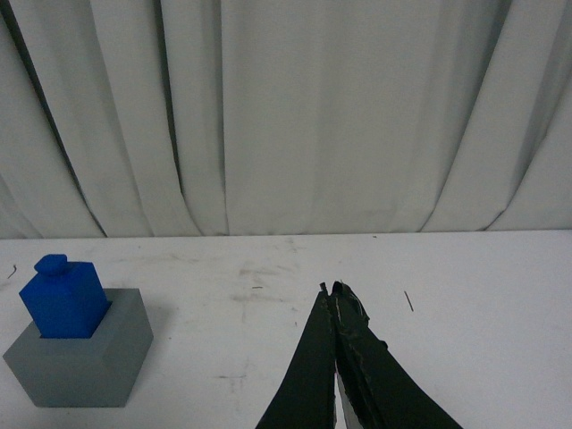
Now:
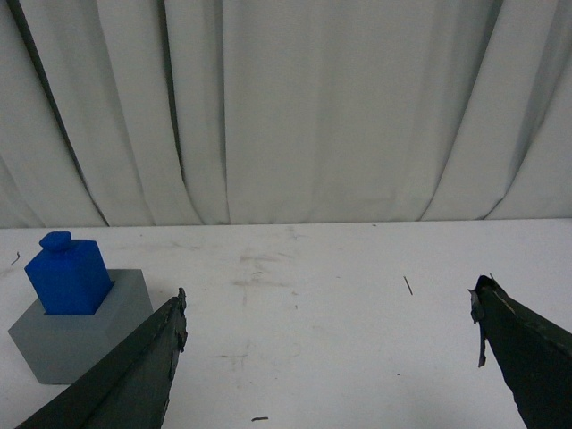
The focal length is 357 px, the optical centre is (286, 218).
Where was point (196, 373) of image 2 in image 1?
[194, 394]
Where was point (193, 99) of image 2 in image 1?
[191, 112]
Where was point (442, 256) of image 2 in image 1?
[443, 269]
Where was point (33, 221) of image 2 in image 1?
[30, 232]
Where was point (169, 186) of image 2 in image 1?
[167, 198]
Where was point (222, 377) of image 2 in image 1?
[221, 399]
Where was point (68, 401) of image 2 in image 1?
on the gripper
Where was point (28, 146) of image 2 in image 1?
[24, 158]
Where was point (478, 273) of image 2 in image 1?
[479, 288]
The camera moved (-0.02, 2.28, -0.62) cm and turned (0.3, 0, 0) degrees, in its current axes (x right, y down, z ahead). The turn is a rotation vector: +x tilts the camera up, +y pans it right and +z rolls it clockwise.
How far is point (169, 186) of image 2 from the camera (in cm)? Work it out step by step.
In image 1: (167, 198)
Lens distortion: small
Corrected for the turn = (167, 198) rotated by (-0.3, 0, 0) degrees = (167, 200)
Disparity in y = 200 - 186 = 14 px
Pixels from centre = 200 - 218 = -18 px
Depth = (focal length · move down - pixels from centre · move ahead) / disparity = (357 · 2.28 - (-18) · (-0.62)) / 14 = (813.96 - 11.16) / 14 = 802.8 / 14 = 57.3 cm
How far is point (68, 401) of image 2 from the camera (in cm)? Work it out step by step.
In image 1: it moves with the camera, so can't triangulate
Estimated depth ≈ 6.4 cm
